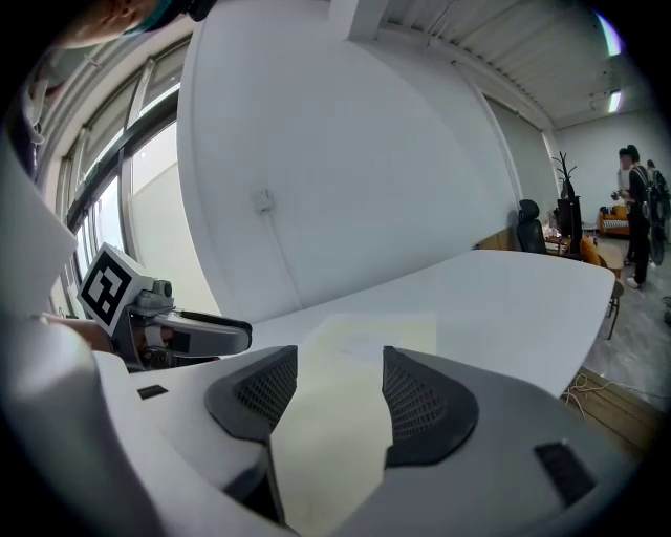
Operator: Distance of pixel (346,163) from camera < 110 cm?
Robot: yes
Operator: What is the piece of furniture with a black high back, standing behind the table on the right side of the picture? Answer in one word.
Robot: Chair
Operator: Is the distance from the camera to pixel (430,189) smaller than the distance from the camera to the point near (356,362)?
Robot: no
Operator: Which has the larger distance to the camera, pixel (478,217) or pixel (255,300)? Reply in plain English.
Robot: Pixel (478,217) sits farther back.
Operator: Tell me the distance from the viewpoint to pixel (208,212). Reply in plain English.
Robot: Maybe 56.4 cm.
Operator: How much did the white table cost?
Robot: The photo doesn't show what the table cost, so I can't tell.
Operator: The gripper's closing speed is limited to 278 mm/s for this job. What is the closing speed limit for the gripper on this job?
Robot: 278 mm/s
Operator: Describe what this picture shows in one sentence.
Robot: A wide-angle view past two dark gripper fingers shows a white table with pale yellow and white paper-like sheets on it, in a white-walled room with windows on the left and people standing in the background on the right.
